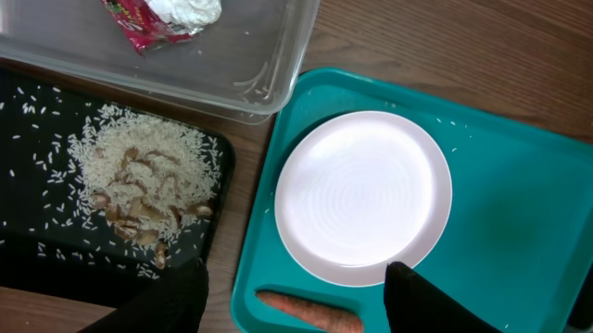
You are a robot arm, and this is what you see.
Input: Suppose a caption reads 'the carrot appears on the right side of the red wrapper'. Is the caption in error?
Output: no
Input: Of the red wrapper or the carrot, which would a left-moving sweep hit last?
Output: the red wrapper
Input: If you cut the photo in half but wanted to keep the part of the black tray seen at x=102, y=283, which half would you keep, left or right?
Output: left
